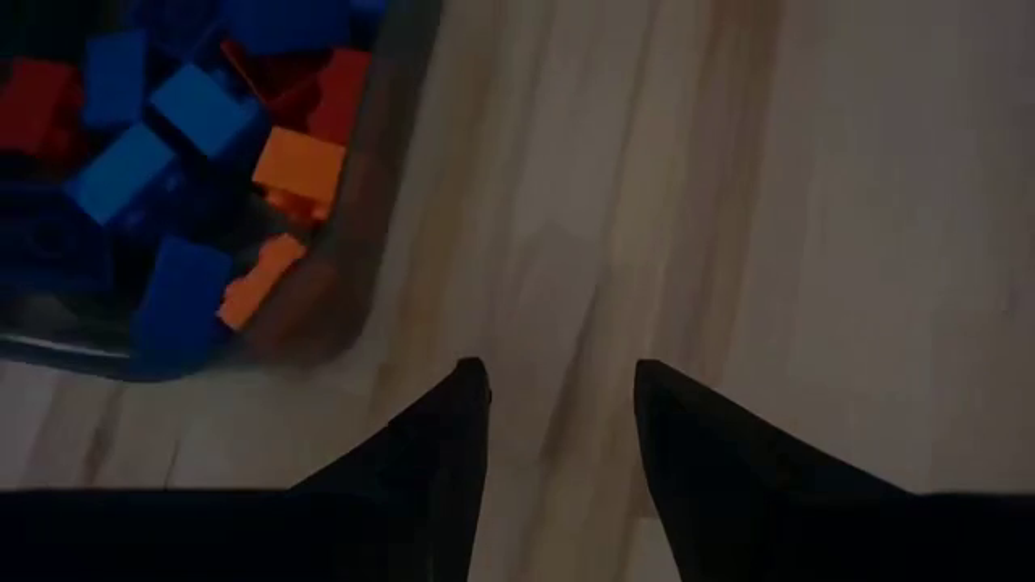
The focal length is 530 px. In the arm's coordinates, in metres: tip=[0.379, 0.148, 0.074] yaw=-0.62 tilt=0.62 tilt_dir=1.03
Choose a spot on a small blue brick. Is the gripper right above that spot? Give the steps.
Small blue brick: at (117, 50)
Going straight down, the gripper lands at: (563, 408)
Offset right in the picture ≈ -0.147 m
Offset up in the picture ≈ 0.113 m
Picture right, in the arm's axes = (cos(yaw), sin(yaw)) = (cos(-0.62), sin(-0.62)) = (0.814, -0.581)
Picture up, in the arm's axes = (-sin(yaw), cos(yaw)) = (0.581, 0.814)
Move = offset right × picture right + offset up × picture up = -0.147 × (0.814, -0.581) + 0.113 × (0.581, 0.814) = (-0.054, 0.177) m
Target = tip + move = (0.379, 0.148) + (-0.054, 0.177) = (0.325, 0.325) m
Distance to move = √((-0.054)² + 0.177²) = 0.185 m
Lined up (within 0.02 m)? 0.185 ≥ 0.02, so no
